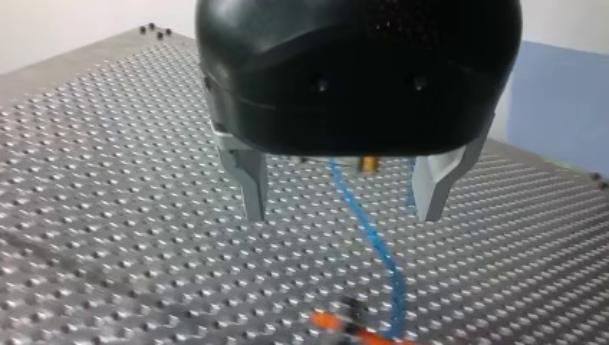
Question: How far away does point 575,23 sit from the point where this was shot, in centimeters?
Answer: about 99.6 cm

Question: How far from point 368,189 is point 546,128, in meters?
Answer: about 0.690 m

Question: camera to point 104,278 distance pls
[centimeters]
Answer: about 29.9 cm

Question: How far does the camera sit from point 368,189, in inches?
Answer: about 19.3 in

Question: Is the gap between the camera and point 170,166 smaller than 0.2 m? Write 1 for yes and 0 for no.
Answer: 0

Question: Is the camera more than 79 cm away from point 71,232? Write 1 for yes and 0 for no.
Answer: 0

